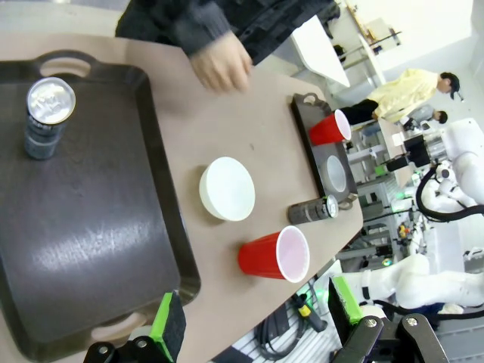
How long is the red cup at (277, 255) please?
A. 30.5 centimetres B. 12.4 centimetres C. 19.4 centimetres D. 7.9 centimetres
Answer:
B.
How much distance separates the camera from the tray at (94, 245)?
A. 86.4 centimetres B. 19.3 centimetres C. 31.8 centimetres D. 52.4 centimetres
Answer:
C.
I need the actual distance from the tray at (94, 245) to the dark can at (51, 97), not the on-screen one.
A. 37.1 centimetres B. 10.2 centimetres C. 5.4 centimetres D. 19.5 centimetres
Answer:
D.
